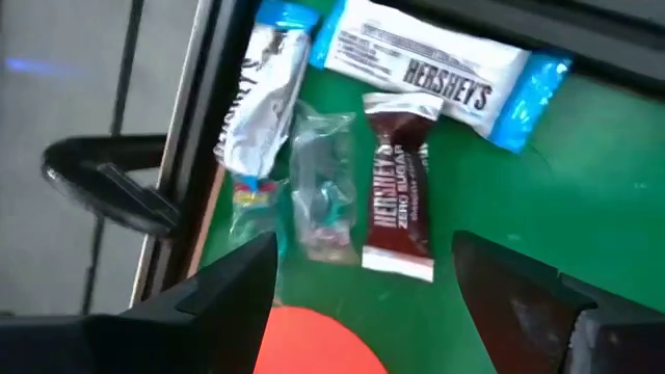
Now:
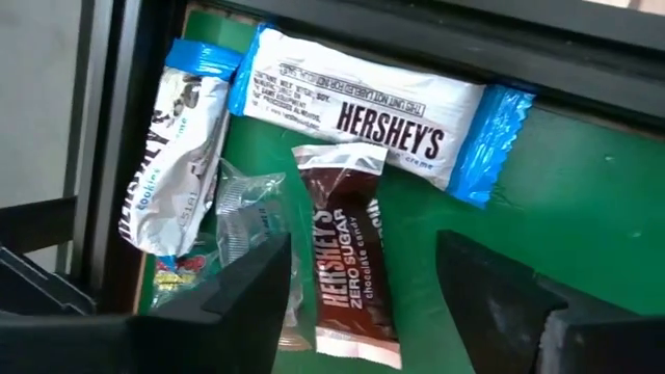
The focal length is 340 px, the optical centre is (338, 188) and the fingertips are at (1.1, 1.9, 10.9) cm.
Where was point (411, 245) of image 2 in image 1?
[452, 182]
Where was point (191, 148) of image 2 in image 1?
[275, 87]
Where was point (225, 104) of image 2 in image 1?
[304, 53]
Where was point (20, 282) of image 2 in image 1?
[121, 191]
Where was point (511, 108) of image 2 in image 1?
[551, 72]
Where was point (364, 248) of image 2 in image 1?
[414, 179]
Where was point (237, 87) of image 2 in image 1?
[319, 42]
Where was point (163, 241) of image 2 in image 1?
[249, 164]
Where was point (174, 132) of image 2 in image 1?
[262, 75]
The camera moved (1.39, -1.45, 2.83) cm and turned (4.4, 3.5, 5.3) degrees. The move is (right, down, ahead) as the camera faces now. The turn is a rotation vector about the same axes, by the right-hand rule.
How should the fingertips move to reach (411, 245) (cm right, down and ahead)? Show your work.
Same point in image 1: (452, 182)
Lens distortion: small
Corrected for the turn = (452, 182) rotated by (-4.4, -3.5, -5.3) degrees = (430, 199)
Parallax in y = 199 − 245 = -46 px
Pixels from centre = 199 − 188 = 11 px
Depth = (focal length × move down − pixels from centre × move ahead) / parallax = (340 × (-1.45) − 11 × 2.83) / (-46) = (-493 − 31.13) / (-46) = -524.13 / (-46) = 11.4 cm
Right of the camera = (x − centre x) × depth / focal length = (411 − 338) × 11.4 / 340 = 2.4 cm
Down from the camera = (y − centre y) × depth / focal length = (245 − 188) × 11.4 / 340 = 1.9 cm
Offset = (right, down, depth) − fingertips = (2.4, 1.9, 11.4) − (1.1, 1.9, 10.9) = (1.3, 0.0, 0.5) cm
Between the fingers? yes
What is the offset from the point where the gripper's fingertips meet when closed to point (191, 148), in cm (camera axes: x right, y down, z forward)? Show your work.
Same point in image 1: (275, 87)
Lens distortion: small
Corrected for the turn = (275, 87) rotated by (-4.4, -3.5, -5.3) degrees = (247, 121)
Parallax in x = 247 − 191 = 56 px
Pixels from centre = 247 − 338 = -91 px
Depth = (focal length × move right − pixels from centre × move ahead) / parallax = (340 × 1.39 − (-91) × 2.83) / 56 = (472.6 − (-257.53)) / 56 = 730.13 / 56 = 13.0 cm
Right of the camera = (x − centre x) × depth / focal length = (191 − 338) × 13.0 / 340 = -5.6 cm
Down from the camera = (y − centre y) × depth / focal length = (148 − 188) × 13.0 / 340 = -1.5 cm
Offset = (right, down, depth) − fingertips = (-5.6, -1.5, 13.0) − (1.1, 1.9, 10.9) = (-6.7, -3.4, 2.1) cm
Between the fingers? no
